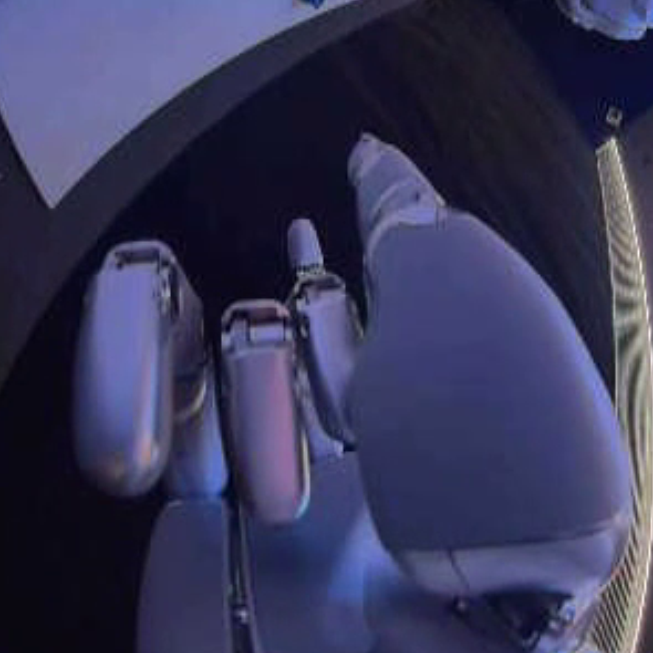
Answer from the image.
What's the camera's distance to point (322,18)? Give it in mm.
Somewhere near 265 mm.
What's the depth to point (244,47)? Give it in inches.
Depth: 8 in.
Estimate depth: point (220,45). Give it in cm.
Its depth is about 18 cm.
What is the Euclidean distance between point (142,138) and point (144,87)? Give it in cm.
About 4 cm apart.
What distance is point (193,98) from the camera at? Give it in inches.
Estimated at 8 in.
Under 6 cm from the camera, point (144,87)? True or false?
false
